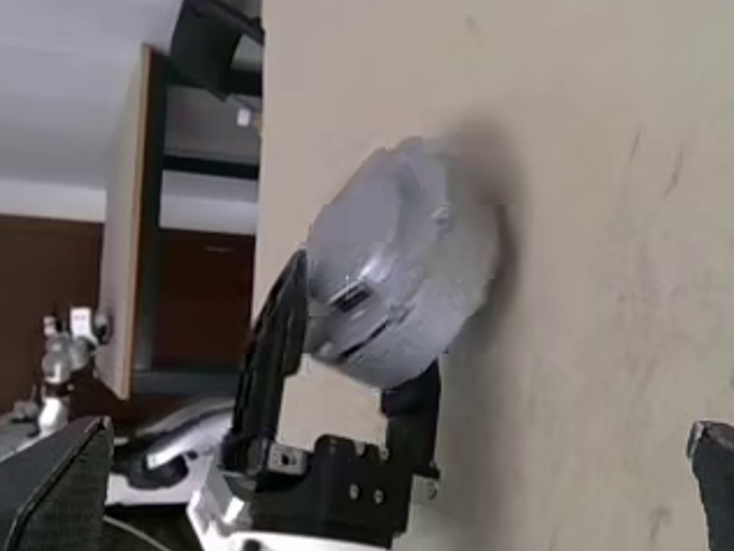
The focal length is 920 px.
### What's the distance to point (505,340) from the camera position, in centimeters? Round it.
32 centimetres

### Which is nearer to us in this shot, point (595,301) or point (477,391)?
point (595,301)

### What's the camera-distance offset of point (660,261) beyond point (63,526), in centimeters? Round it.
17 centimetres

### Please compare point (391,268) and point (723,82) and say which is nearer to the camera.
point (723,82)

### Between point (595,301) and point (63,526), how far is it, in centimeters? Round it.
22 centimetres

